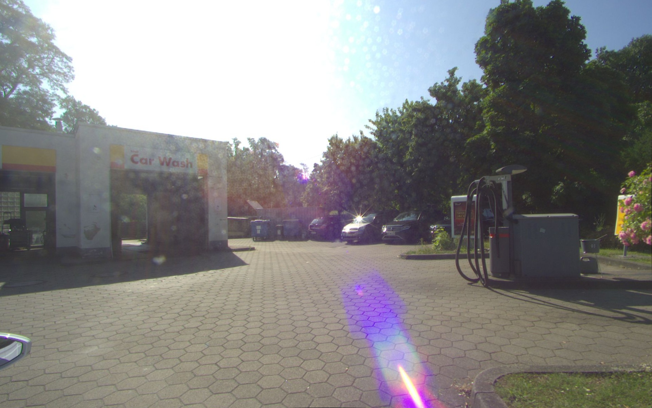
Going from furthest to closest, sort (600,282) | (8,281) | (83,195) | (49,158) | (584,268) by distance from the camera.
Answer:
1. (49,158)
2. (83,195)
3. (8,281)
4. (584,268)
5. (600,282)

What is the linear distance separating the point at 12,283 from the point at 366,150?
1974cm

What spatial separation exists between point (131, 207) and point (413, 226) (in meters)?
46.2

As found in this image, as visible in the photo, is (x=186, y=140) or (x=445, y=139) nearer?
(x=186, y=140)

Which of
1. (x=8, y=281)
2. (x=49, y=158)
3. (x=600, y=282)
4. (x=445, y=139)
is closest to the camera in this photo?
(x=600, y=282)

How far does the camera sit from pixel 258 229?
901 inches

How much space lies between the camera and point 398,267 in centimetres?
863

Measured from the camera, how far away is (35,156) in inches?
475

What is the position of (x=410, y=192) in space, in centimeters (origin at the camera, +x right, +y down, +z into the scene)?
(504, -99, 2006)

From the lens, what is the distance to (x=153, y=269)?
9.15 m

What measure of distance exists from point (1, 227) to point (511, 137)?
25.4 metres

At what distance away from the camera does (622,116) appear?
1312 cm

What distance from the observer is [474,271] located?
689 centimetres

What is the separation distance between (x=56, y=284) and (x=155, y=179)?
292 inches

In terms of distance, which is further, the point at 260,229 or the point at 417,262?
the point at 260,229

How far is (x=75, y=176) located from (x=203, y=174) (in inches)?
183

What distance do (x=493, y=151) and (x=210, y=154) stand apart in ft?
39.2

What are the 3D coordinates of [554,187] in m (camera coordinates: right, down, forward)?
(9.24, -0.89, 13.49)

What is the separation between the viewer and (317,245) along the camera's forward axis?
60.5 ft

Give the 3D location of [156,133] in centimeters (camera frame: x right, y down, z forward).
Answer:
(-650, -283, 1278)

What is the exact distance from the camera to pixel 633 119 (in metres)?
13.2

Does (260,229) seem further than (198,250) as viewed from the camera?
Yes

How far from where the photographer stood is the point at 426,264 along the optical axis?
920 centimetres
